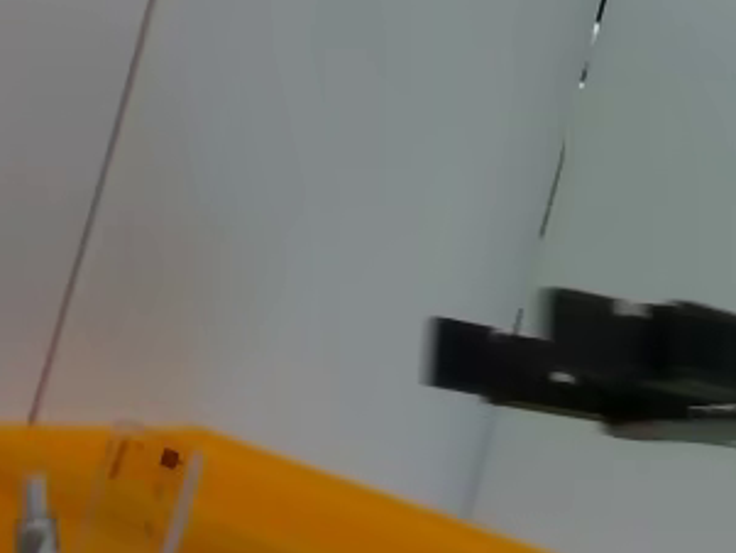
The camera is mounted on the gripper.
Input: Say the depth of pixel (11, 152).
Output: 0.533 meters.
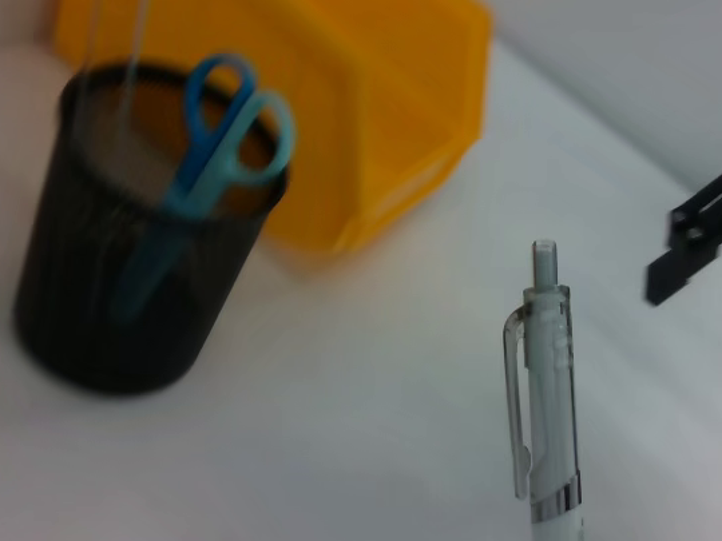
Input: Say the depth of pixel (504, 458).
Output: 0.403 meters.
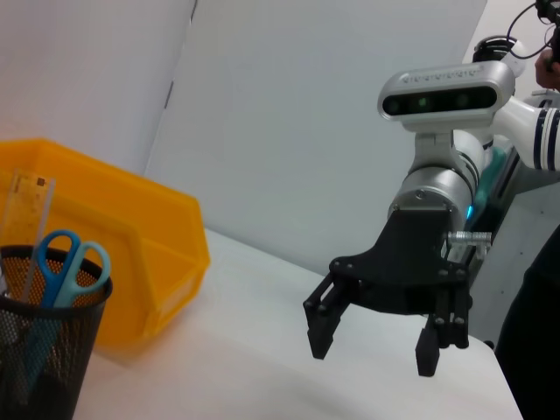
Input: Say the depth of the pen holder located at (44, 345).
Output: 0.311 meters.
